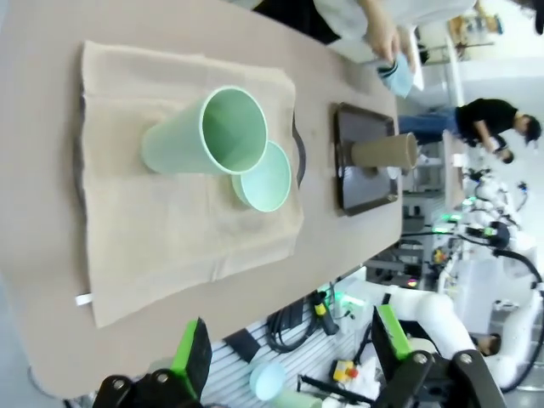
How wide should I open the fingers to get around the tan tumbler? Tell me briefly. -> I'd estimate 7.5 cm.
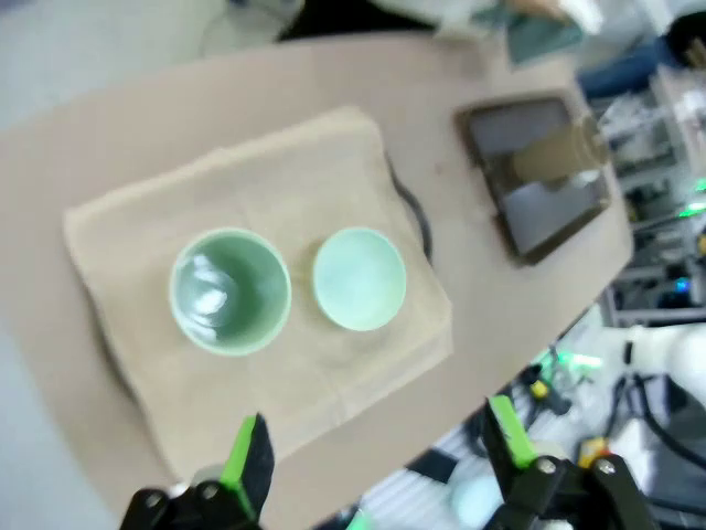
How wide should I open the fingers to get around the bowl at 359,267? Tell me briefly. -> I'd estimate 10.7 cm.
